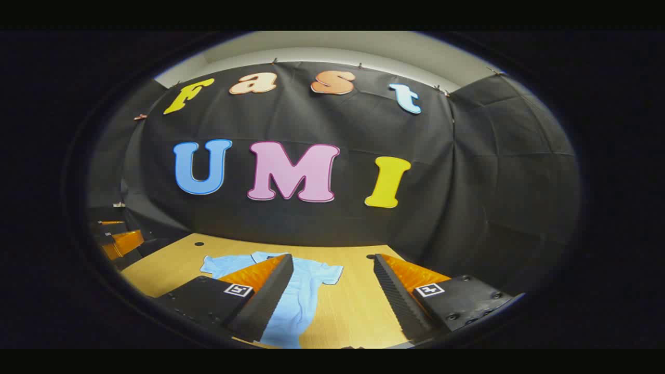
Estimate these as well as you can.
Q: What's the distance from my viewpoint to point <326, 73> (mm)? No need to be exact. Reply in plain English.
A: In camera coordinates, point <326, 73> has a depth of 626 millimeters.
Q: Tell me how far into the scene point <362, 137> sits, measured from the camera. Answer in mm. No need to be exact. Reply in plain English.
A: From where the picture was taken, point <362, 137> is about 710 millimeters away.
Q: Which is the more distant of point <401, 144> and point <245, 119>? Reply in plain English.
A: Between point <401, 144> and point <245, 119>, the greater distance from the camera belongs to point <401, 144>.
Q: Point <241, 189> vs point <418, 186>: is the first one farther from the camera? Answer yes or no.
A: No.
Q: the depth at point <222, 98> (mm)? No need to be exact. Reply in plain English.
A: From the lens, point <222, 98> is about 563 millimeters away.
